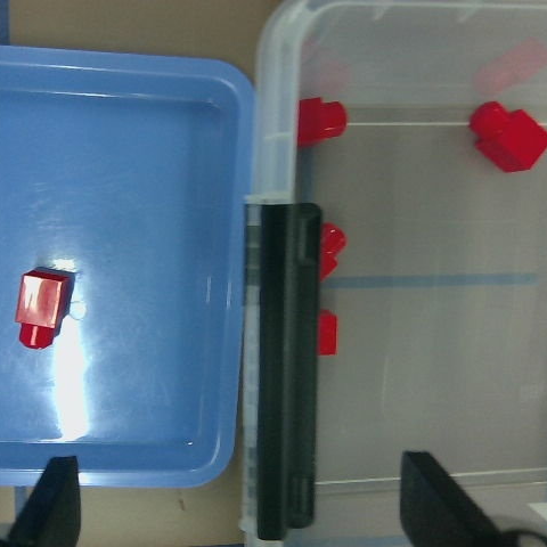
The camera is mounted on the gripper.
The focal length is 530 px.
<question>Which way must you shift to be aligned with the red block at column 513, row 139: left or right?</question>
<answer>Right.</answer>
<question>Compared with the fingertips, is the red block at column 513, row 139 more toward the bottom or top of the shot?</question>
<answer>Top.</answer>
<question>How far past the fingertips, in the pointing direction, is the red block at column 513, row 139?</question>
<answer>267 mm.</answer>
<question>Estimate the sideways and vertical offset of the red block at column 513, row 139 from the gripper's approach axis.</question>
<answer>Right by 232 mm / up by 134 mm.</answer>
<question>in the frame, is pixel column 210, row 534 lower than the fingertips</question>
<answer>Yes.</answer>
